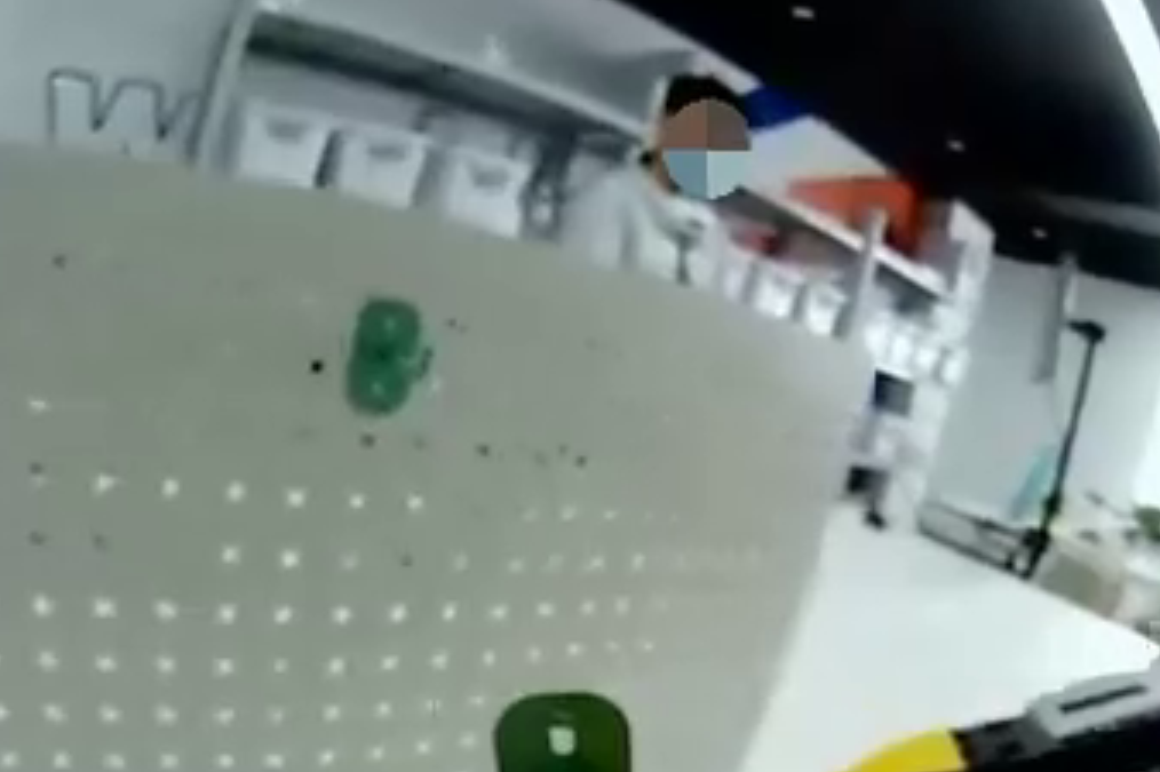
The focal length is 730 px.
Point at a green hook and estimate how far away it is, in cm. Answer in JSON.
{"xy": [386, 355], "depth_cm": 27.4}
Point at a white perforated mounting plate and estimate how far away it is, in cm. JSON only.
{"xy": [101, 526], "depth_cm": 23.4}
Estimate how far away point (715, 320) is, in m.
0.36
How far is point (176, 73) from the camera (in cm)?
203.6
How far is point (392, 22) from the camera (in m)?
2.38
